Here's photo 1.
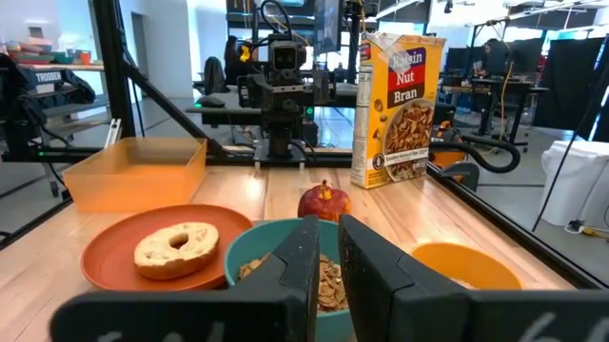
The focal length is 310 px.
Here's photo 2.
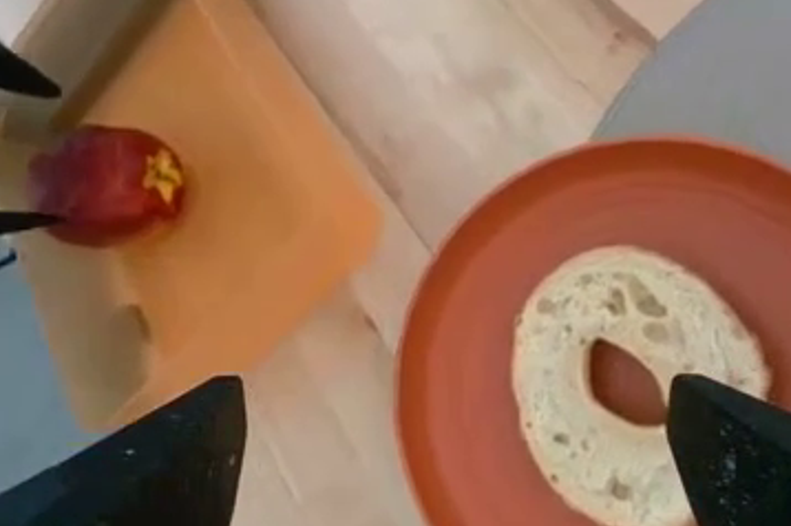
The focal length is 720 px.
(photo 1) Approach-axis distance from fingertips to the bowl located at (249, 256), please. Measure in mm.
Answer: Roughly 177 millimetres.
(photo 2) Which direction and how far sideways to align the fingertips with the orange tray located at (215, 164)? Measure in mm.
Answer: Maybe 121 millimetres left.
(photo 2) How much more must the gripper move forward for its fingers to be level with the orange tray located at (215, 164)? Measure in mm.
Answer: That'd be 335 millimetres.
